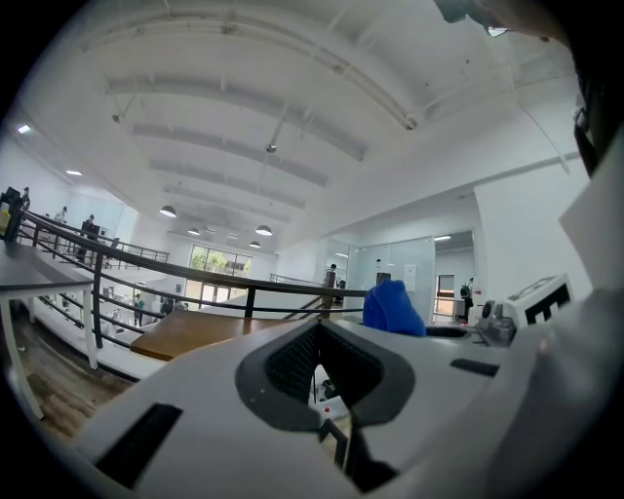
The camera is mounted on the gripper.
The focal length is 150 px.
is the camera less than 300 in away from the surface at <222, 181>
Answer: yes
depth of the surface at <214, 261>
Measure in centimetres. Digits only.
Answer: 527
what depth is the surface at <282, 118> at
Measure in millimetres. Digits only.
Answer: 1907
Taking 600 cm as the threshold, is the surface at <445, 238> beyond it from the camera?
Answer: no
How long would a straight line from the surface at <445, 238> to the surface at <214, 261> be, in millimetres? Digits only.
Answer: 7725
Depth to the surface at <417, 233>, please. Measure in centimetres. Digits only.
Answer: 330
